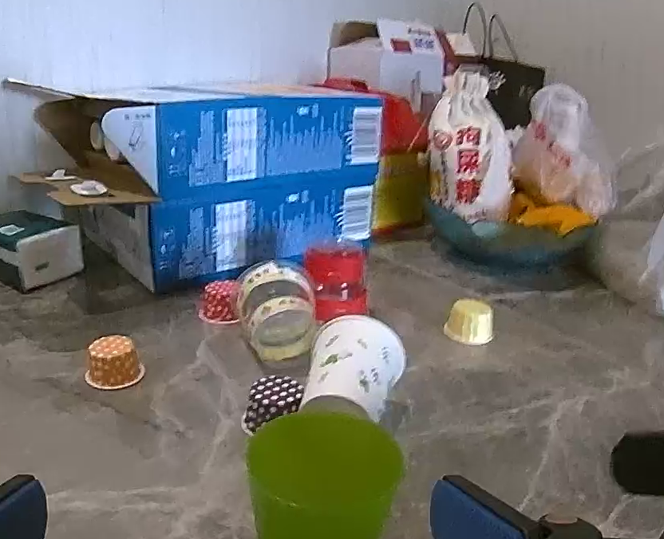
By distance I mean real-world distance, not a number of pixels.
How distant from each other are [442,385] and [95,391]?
294mm

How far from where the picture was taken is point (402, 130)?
85.1cm

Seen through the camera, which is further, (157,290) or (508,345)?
(157,290)

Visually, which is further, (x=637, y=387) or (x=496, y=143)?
(x=496, y=143)

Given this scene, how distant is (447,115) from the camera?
764mm

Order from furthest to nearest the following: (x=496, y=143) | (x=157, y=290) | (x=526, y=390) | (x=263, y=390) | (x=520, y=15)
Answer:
(x=520, y=15), (x=496, y=143), (x=157, y=290), (x=526, y=390), (x=263, y=390)

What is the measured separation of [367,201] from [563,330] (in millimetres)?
311

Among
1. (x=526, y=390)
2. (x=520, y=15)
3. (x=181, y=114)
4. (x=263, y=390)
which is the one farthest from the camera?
(x=520, y=15)

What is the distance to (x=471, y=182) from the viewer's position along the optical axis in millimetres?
732

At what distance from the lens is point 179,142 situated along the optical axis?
58.9cm

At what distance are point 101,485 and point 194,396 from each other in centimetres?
12.2

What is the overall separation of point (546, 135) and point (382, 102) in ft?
0.723

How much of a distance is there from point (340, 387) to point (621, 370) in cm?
33.1

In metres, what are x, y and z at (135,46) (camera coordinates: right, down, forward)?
(-0.273, -0.333, 0.794)

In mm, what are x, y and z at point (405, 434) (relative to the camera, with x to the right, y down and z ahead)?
(57, 122, 433)

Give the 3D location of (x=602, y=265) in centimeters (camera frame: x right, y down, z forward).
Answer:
(36.9, -1.5, 75.0)

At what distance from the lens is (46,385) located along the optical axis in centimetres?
45.5

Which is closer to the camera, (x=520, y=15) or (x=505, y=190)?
(x=505, y=190)

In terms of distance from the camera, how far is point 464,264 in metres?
0.790

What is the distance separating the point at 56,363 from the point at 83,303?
0.448 feet

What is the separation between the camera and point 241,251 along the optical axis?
690mm

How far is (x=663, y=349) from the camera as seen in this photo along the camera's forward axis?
23.62 inches

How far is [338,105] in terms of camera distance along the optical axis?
2.345 ft
